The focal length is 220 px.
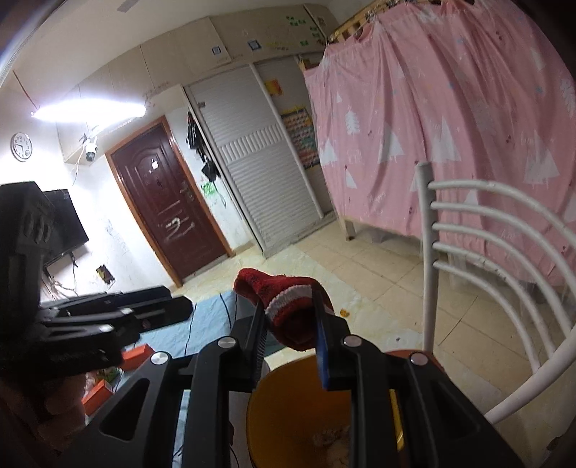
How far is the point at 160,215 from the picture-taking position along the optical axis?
238.3 cm

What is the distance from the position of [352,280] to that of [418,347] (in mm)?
699

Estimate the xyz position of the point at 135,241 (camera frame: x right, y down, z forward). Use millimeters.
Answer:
(-1914, -63, 2287)

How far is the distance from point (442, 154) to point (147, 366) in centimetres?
117.6

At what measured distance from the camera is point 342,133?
1358mm

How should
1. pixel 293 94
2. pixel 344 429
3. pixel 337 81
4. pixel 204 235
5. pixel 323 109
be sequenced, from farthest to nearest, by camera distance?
pixel 204 235 → pixel 293 94 → pixel 323 109 → pixel 337 81 → pixel 344 429

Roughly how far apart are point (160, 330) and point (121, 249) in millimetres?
2429

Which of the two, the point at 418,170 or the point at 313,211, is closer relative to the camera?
the point at 418,170

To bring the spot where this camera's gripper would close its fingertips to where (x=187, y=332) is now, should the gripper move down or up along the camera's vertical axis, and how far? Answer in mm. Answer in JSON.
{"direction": "down", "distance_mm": 107}

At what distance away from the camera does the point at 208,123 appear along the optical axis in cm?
176.7

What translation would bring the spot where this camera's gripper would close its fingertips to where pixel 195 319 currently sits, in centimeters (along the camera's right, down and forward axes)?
(-16.3, 9.1, 21.5)

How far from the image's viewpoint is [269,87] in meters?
1.887

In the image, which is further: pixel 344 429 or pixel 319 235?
pixel 319 235

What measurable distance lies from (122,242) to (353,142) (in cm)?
268.0

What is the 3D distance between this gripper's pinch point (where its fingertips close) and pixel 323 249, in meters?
1.901

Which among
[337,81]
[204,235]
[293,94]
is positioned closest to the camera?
[337,81]

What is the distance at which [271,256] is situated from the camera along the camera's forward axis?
91.11 inches

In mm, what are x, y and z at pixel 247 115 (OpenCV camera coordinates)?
(-411, -1286, 1872)

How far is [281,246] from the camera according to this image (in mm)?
2352

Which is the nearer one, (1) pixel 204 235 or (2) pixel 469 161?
(2) pixel 469 161

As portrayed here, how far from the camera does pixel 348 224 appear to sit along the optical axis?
188.7cm

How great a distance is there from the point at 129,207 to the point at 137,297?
9.046 ft

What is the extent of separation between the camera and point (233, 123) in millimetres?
1853

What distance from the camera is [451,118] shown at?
0.653 metres

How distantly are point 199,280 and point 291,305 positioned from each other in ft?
8.983

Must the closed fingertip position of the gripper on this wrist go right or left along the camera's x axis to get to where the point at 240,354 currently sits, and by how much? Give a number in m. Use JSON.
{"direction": "left", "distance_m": 0.020}

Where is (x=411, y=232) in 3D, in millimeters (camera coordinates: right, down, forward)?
(712, -80, 1149)
